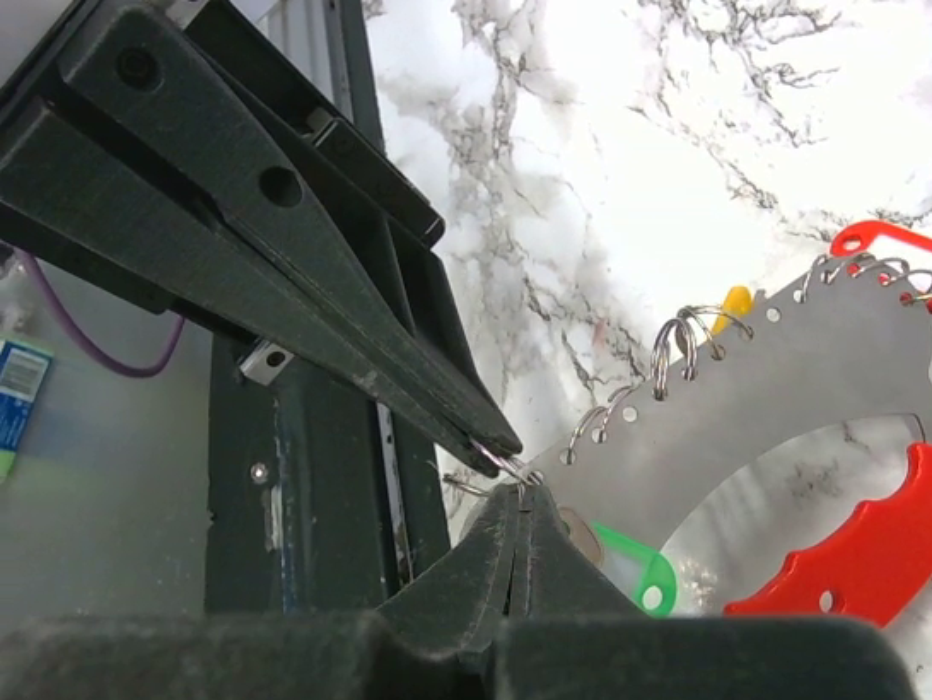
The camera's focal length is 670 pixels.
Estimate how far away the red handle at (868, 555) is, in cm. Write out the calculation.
Physical size ≈ 2.5 cm
Edges: (843, 526), (908, 601)
Size in the image = sqrt((908 - 843)^2 + (601 - 526)^2) = 99 px
Depth = focal length * physical size / size in the image = 670 * 2.5 / 99 = 16.9 cm
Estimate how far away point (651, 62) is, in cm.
31.4
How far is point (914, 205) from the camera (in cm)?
22.2
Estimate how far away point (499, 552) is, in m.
0.10
